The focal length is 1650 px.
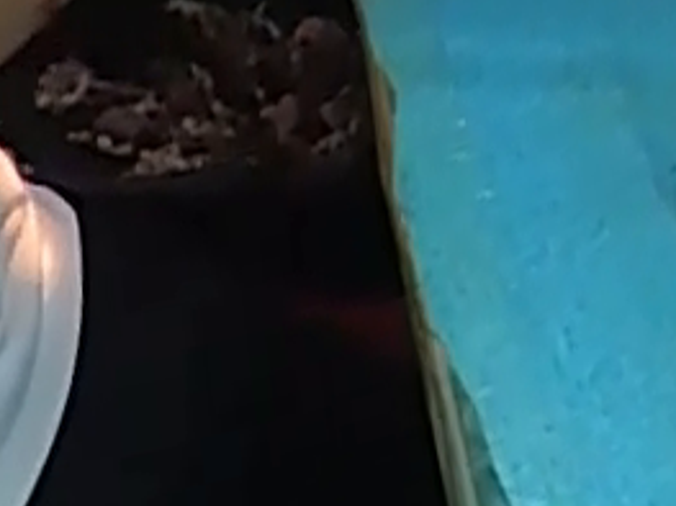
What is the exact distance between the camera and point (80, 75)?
1.09 m

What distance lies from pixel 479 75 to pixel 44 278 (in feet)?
0.63

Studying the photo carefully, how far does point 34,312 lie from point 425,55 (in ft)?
0.58

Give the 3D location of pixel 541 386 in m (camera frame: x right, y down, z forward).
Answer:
(0.054, 0.035, 0.435)

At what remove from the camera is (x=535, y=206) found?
503 millimetres

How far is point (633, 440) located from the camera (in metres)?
0.42

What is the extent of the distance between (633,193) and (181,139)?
0.52 meters

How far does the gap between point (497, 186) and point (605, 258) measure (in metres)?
0.05

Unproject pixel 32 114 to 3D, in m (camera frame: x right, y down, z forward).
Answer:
(-0.203, -0.092, 1.100)

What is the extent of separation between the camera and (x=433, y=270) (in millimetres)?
476

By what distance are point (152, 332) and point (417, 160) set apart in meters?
0.21

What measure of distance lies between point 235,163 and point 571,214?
46.2cm

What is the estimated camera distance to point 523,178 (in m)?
0.52

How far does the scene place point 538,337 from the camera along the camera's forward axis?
1.485 feet

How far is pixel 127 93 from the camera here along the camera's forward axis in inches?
42.38

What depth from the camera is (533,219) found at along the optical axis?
0.50 meters

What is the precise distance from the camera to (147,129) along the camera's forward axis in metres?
1.04

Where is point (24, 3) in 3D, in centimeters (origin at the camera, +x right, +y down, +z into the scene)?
(-8.0, -6.4, 42.2)
